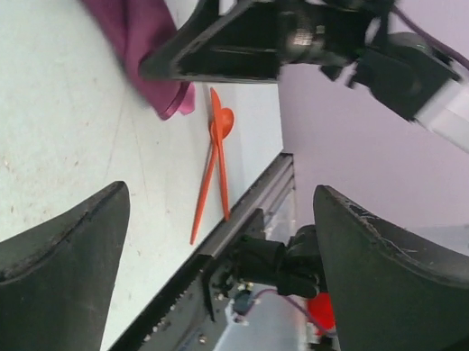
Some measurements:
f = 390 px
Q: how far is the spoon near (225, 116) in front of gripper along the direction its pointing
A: 270 millimeters from the fingertips.
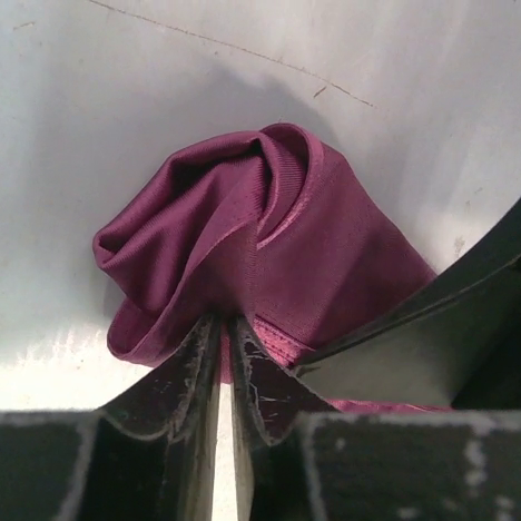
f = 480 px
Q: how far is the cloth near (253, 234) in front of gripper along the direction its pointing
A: 13 millimeters from the fingertips.
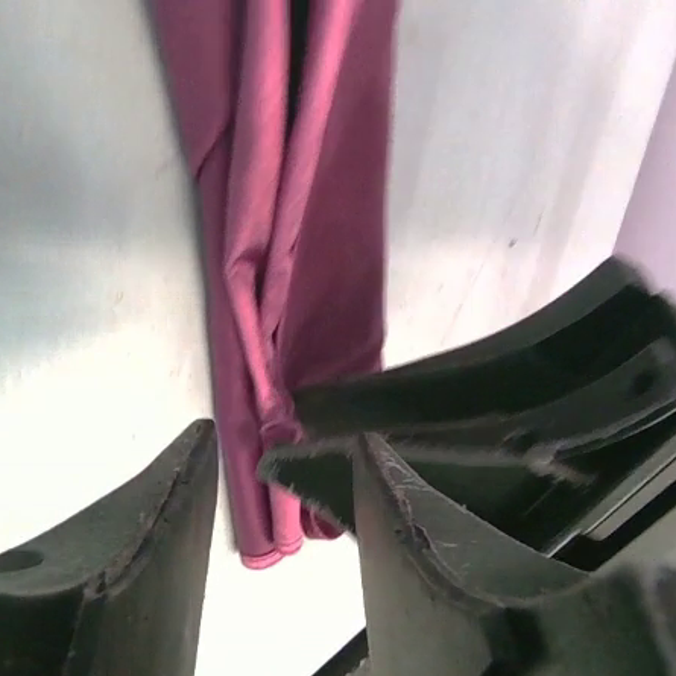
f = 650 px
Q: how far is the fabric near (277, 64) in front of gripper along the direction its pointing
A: 69 millimeters from the fingertips.
